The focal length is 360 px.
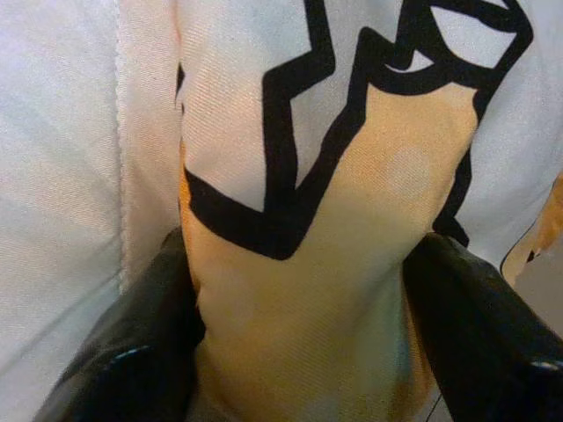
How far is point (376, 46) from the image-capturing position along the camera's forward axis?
3.14 inches

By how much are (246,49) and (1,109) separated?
2.07 inches

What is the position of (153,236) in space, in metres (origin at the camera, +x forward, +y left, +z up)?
(0.086, 0.032, -0.006)

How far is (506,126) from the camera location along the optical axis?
99mm

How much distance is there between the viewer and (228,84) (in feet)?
0.208

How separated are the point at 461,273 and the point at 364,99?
42 millimetres

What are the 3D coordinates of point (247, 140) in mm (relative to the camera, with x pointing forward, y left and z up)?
(63, 6, 13)

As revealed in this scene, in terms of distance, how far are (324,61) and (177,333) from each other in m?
0.059

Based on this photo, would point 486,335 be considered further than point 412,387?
No

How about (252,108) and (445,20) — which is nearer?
(252,108)

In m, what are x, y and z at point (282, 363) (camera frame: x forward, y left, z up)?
(0.069, 0.000, -0.029)

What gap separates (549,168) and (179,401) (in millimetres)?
130

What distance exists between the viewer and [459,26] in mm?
88

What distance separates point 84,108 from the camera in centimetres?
7.6

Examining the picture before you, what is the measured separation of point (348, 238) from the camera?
7.2 centimetres

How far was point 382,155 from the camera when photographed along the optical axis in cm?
7.6

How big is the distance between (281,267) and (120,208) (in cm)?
4.1

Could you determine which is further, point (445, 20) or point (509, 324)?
point (445, 20)

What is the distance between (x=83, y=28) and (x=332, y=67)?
0.171 ft

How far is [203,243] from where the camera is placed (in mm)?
67

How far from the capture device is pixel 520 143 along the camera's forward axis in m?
0.104
